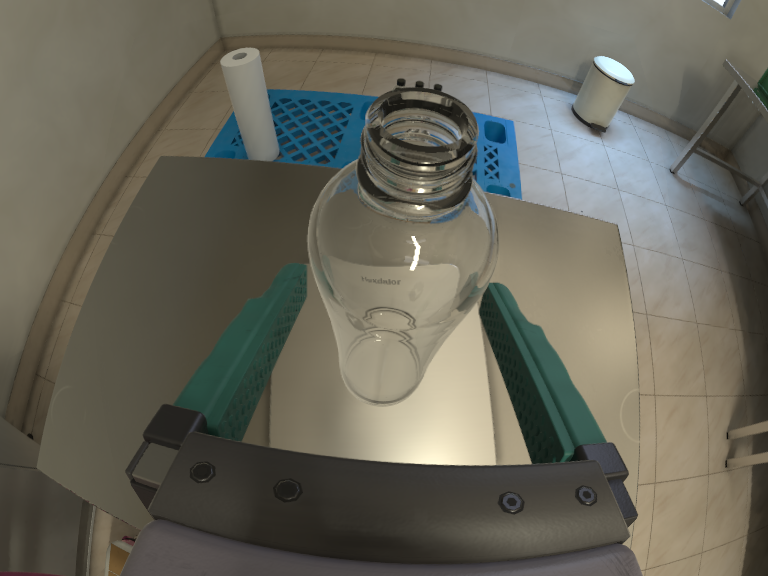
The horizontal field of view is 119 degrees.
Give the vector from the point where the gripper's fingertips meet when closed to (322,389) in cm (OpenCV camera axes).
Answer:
(-5.1, 7.5, 9.9)

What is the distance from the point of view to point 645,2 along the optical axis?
1.177 metres

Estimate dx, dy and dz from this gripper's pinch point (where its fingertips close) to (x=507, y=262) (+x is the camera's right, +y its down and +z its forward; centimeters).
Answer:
(11.5, -2.5, 17.6)

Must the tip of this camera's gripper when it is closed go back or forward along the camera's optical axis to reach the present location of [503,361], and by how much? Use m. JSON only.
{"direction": "back", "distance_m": 0.041}

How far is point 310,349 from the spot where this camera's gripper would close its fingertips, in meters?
0.137

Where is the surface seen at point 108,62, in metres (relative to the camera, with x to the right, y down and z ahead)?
(-1.184, -0.969, 1.060)

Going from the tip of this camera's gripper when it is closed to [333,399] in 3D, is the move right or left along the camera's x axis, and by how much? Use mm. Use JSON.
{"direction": "left", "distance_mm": 43}

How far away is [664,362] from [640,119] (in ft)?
5.507

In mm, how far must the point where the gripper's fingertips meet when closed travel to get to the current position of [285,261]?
193

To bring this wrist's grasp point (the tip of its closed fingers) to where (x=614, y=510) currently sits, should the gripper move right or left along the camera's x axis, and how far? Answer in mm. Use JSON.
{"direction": "right", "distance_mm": 36}

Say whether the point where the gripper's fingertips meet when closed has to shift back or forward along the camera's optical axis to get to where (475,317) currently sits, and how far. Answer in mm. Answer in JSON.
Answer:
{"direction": "forward", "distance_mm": 130}

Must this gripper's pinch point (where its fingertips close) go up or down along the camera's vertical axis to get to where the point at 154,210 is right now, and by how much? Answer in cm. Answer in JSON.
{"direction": "up", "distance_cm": 8.8}

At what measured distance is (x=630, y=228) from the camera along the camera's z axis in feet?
4.612

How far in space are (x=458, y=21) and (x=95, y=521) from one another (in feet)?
9.057

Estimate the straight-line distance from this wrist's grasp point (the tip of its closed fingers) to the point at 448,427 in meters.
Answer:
0.144

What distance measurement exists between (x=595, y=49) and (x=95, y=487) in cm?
250.2

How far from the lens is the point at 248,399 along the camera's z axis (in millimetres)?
94

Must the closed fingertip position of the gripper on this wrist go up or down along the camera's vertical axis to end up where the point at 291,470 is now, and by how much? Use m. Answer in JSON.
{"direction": "down", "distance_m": 0.030}

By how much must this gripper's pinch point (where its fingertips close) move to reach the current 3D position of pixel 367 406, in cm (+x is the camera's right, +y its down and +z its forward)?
(-1.7, 8.7, 9.5)

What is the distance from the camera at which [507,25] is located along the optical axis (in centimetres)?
158.4
